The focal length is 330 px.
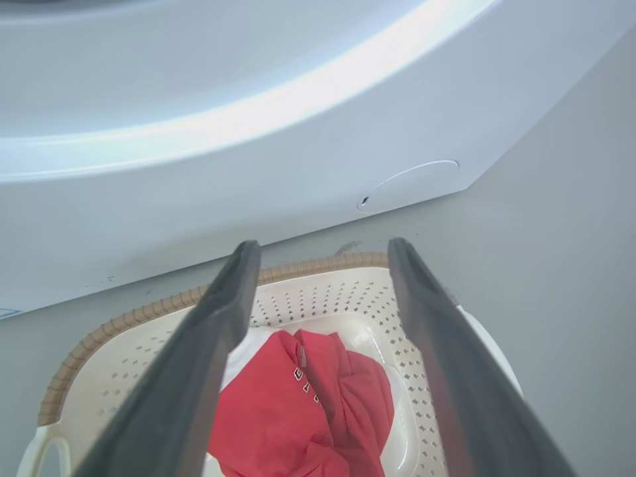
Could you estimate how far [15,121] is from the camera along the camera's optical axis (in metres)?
0.165

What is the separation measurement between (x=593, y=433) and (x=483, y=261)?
0.222 metres

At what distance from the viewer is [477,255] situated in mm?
415

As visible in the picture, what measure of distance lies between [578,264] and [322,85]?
42.5 centimetres

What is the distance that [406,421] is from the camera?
34.5cm

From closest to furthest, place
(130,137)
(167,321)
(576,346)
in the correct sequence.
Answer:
(130,137) < (167,321) < (576,346)

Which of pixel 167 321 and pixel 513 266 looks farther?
pixel 513 266

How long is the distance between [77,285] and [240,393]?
0.691 feet

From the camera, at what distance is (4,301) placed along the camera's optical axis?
34.1cm

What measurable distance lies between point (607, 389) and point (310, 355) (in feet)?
1.153

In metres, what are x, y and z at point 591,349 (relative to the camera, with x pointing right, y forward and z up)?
(0.327, 0.373, -0.134)

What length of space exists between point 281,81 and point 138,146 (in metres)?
0.091

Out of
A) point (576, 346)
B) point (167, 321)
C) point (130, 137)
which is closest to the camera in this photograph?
point (130, 137)

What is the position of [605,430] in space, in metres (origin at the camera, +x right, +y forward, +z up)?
(0.322, 0.343, -0.216)

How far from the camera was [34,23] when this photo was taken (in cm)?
12.9

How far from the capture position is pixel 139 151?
7.49 inches

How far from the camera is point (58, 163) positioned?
18.2cm

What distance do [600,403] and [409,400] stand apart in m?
0.227

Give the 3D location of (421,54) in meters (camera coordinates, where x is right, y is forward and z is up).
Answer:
(0.056, 0.171, 0.100)

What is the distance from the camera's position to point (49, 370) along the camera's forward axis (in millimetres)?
367

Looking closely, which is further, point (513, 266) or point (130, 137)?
point (513, 266)

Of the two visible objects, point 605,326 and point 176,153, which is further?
point 605,326

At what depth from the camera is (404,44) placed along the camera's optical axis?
0.561ft
